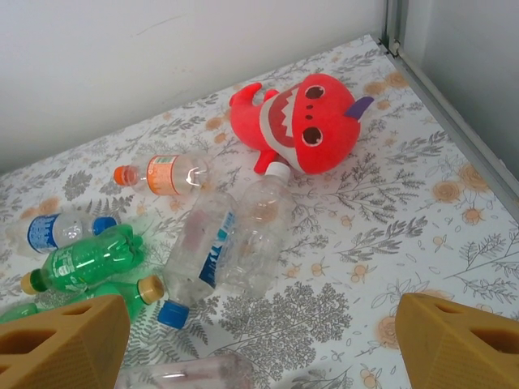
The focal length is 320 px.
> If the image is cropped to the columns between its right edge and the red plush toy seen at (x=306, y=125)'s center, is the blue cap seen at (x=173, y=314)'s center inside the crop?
no
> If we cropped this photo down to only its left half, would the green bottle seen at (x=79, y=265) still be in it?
yes
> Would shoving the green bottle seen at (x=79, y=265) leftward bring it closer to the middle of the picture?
no
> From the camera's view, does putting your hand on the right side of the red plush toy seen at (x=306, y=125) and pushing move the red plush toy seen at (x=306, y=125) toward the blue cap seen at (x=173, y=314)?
yes
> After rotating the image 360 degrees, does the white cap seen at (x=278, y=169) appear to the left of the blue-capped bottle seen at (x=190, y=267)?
no
